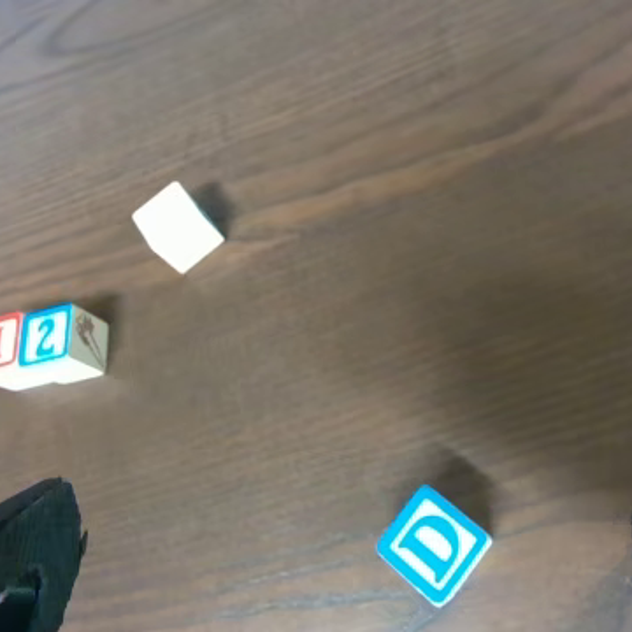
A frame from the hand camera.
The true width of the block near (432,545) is 0.030 m.
